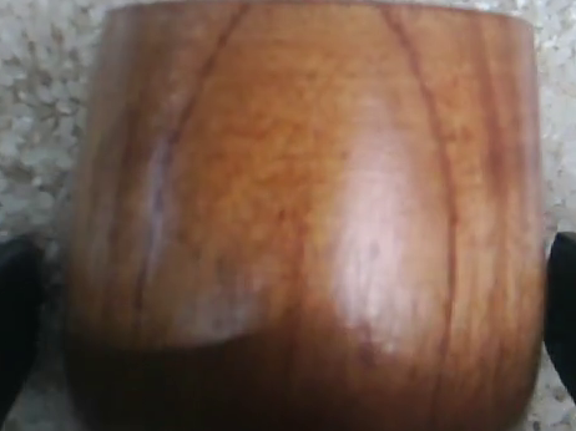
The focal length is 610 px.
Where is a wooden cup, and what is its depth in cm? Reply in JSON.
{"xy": [307, 265], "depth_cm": 6.6}
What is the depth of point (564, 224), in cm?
13.2
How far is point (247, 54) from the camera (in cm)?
6.9
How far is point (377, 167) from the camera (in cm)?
6.8
